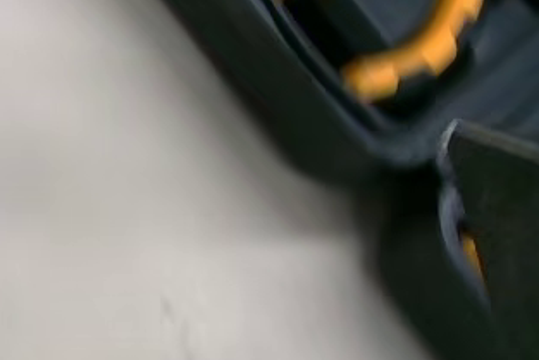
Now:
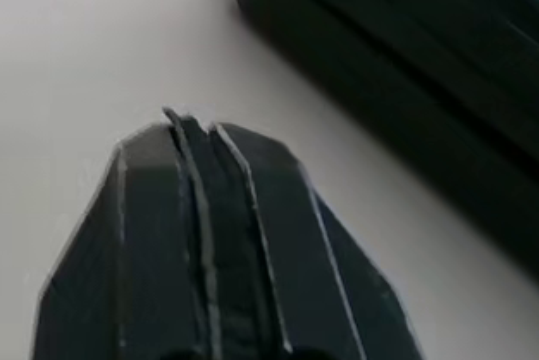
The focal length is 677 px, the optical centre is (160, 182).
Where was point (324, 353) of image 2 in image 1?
on the gripper
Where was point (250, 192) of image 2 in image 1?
on the gripper
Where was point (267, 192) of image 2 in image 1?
on the gripper
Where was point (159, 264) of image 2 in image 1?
on the gripper
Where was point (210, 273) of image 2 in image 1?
on the gripper
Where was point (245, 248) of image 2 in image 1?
on the gripper
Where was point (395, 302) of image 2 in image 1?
on the gripper
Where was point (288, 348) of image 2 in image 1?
on the gripper
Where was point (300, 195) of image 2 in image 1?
on the gripper
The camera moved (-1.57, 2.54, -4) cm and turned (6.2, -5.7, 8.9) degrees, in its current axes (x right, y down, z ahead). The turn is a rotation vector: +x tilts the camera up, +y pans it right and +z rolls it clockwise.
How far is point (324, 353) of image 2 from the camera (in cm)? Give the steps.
Match in image 1: it moves with the camera, so can't triangulate
Depth by eye ≈ 5.6 cm
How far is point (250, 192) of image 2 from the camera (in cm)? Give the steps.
Match in image 1: it moves with the camera, so can't triangulate
Depth by eye ≈ 6.8 cm
